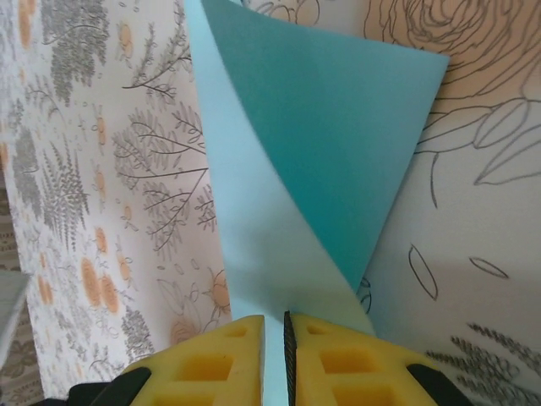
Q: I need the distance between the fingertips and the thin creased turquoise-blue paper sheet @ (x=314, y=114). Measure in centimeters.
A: 5.9 cm
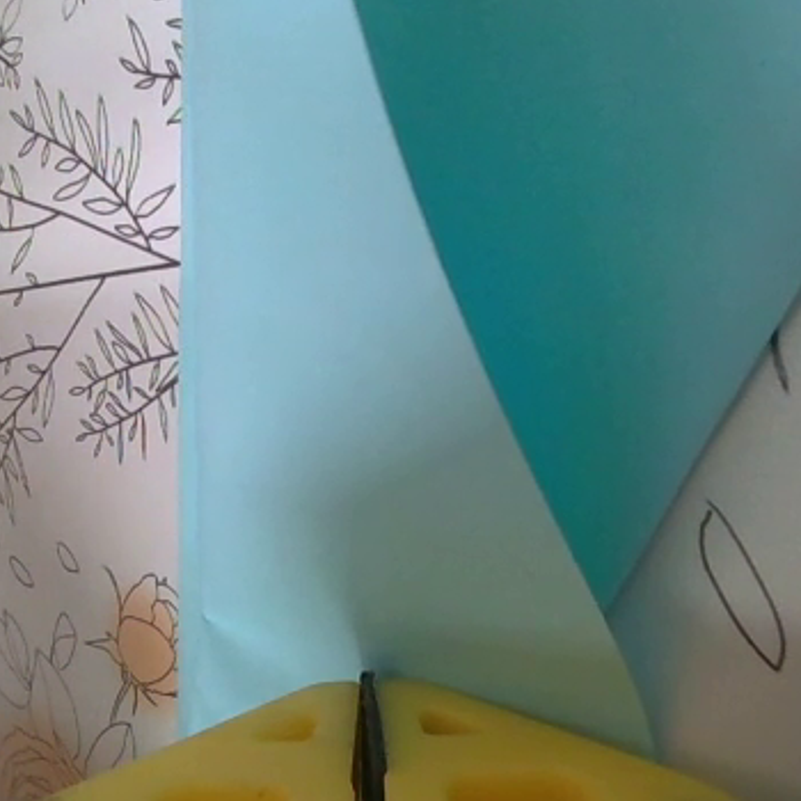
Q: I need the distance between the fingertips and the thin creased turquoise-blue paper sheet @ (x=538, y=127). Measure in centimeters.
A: 6.1 cm
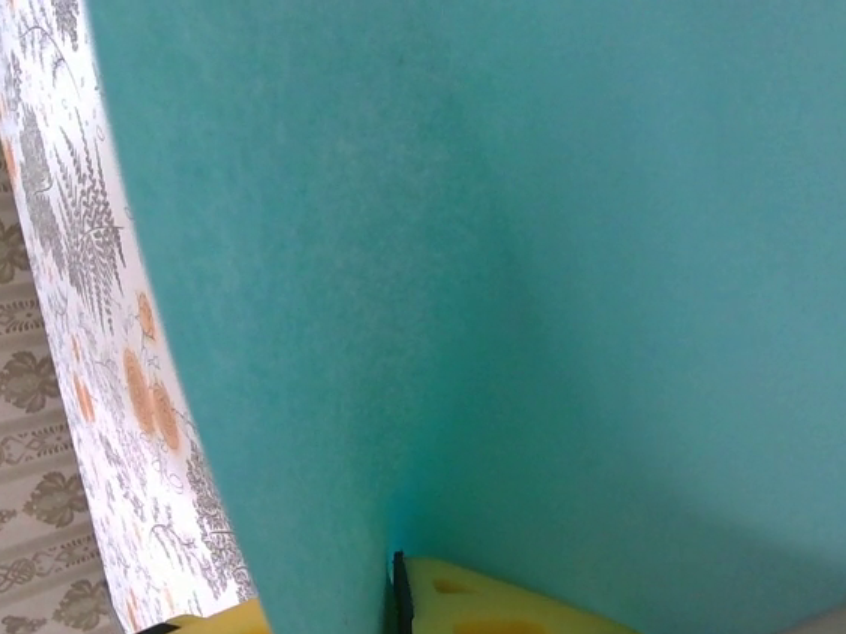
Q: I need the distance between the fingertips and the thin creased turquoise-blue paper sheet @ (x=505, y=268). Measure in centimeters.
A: 5.4 cm
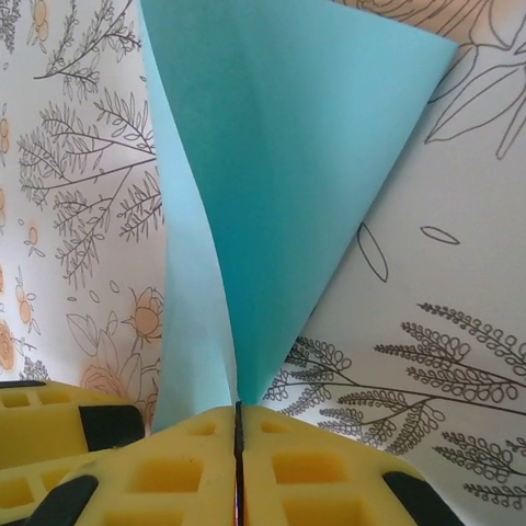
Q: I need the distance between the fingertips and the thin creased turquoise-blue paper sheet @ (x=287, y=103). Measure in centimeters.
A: 7.2 cm
